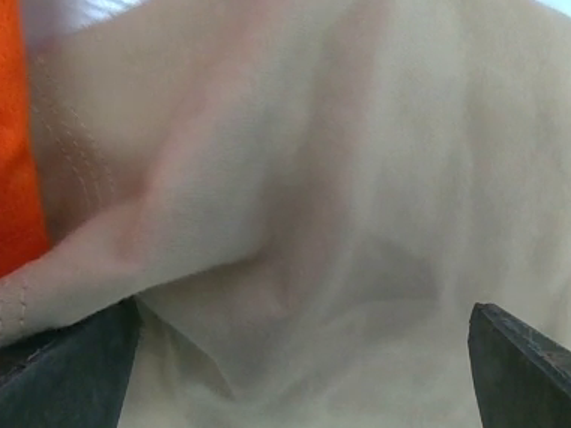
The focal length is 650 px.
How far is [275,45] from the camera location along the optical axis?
0.134 meters

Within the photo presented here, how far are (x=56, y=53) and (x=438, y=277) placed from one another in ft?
0.323

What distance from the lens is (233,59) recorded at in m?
0.135

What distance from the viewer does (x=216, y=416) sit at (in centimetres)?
16.0

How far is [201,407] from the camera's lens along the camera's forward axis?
0.159 meters

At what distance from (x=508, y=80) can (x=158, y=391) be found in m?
0.110

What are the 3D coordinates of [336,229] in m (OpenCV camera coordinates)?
(0.012, 0.004, 0.146)

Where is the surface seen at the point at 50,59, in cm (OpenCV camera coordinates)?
(-4.7, -3.1, 13.5)

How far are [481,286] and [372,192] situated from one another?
1.57 inches

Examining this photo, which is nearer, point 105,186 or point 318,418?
point 105,186

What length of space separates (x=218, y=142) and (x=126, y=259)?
0.099 feet

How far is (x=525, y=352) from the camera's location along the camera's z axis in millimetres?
106

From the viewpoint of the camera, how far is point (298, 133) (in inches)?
5.63

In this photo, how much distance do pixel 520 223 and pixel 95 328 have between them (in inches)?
3.94

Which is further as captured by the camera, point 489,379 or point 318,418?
point 318,418

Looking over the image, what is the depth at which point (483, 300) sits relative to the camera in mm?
159

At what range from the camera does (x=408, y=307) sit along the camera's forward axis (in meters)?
0.158

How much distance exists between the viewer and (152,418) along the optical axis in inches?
6.28

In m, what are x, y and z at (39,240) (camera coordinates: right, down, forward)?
(-0.050, 0.006, 0.136)

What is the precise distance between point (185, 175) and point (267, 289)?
0.111 feet
